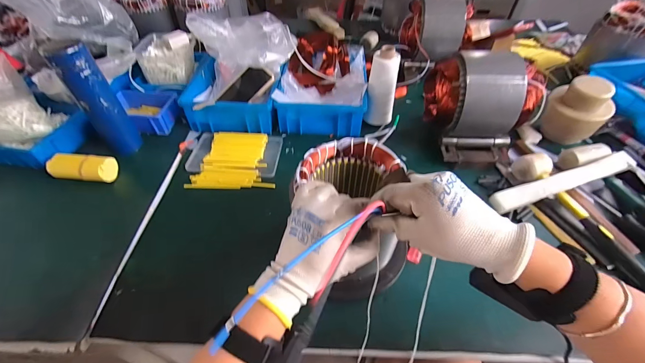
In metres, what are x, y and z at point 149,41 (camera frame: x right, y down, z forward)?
(-0.449, -0.364, 0.774)

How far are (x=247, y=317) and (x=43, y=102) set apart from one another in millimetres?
757

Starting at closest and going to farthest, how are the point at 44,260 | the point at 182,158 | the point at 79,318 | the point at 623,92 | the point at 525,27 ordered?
the point at 79,318, the point at 44,260, the point at 182,158, the point at 623,92, the point at 525,27

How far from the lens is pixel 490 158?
607 mm

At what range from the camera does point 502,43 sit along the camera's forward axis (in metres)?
0.937

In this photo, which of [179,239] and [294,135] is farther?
[294,135]

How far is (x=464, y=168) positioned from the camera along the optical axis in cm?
60.5

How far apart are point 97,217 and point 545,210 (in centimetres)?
80.4

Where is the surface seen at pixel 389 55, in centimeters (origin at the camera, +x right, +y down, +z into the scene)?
(13.9, -26.2, 61.8)

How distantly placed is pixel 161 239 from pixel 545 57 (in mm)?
1266

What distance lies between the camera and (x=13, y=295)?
0.431 m

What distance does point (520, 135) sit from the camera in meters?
0.691

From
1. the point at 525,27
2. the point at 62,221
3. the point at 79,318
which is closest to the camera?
the point at 79,318

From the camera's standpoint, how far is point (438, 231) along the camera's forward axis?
254 millimetres

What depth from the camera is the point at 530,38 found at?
42.94 inches

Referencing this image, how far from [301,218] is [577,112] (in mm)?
660

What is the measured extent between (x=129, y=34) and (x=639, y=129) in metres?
1.239

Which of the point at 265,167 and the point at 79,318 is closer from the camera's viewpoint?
the point at 79,318

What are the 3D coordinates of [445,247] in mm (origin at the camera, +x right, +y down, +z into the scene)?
(105, 57, 255)

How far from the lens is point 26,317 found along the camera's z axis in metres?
0.404

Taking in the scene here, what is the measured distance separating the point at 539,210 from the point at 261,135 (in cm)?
57.8

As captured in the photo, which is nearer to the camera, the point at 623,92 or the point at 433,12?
the point at 623,92

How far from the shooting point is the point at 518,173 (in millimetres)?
593
